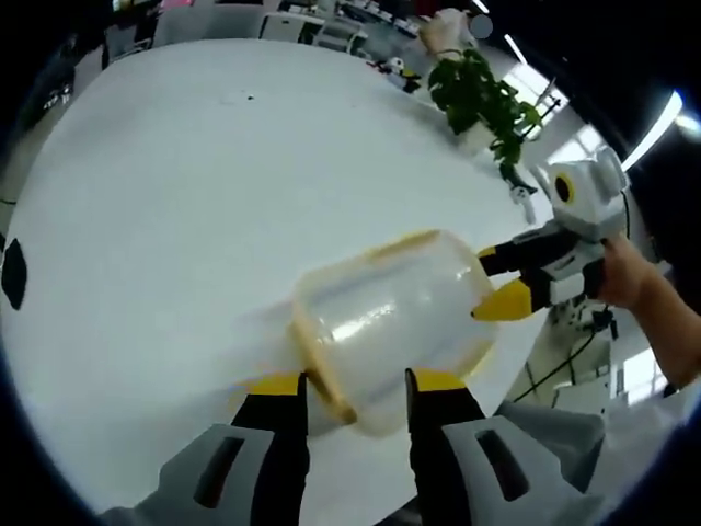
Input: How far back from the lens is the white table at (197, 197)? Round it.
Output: 19 cm.
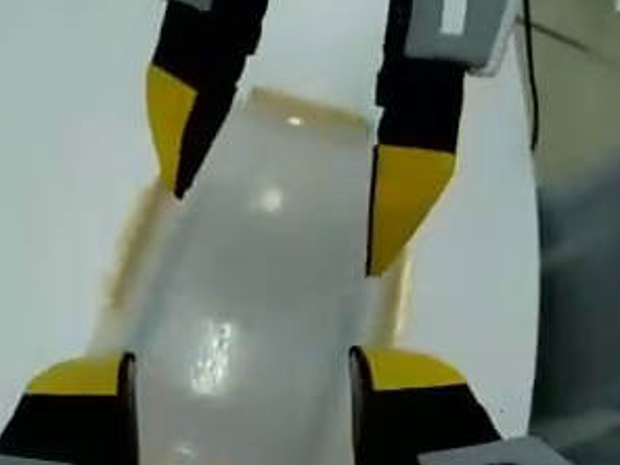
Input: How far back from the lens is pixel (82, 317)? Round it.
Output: 21 cm.
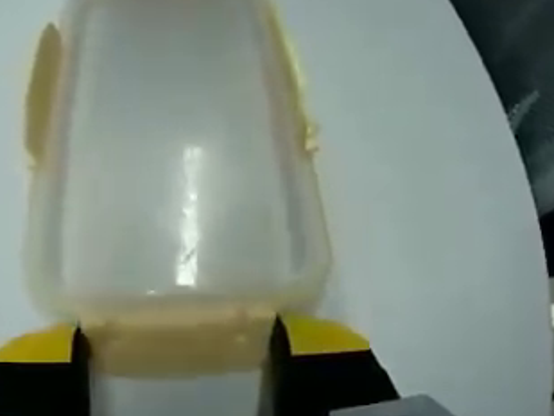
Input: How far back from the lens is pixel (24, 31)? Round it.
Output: 16 cm.
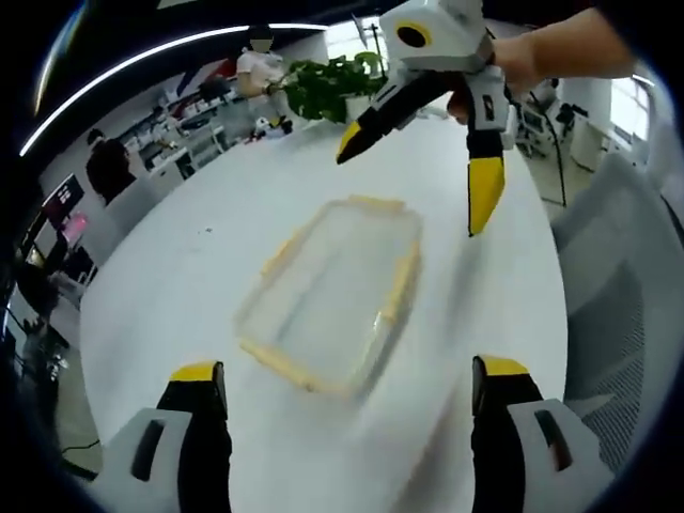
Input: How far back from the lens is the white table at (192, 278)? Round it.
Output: 31 cm.
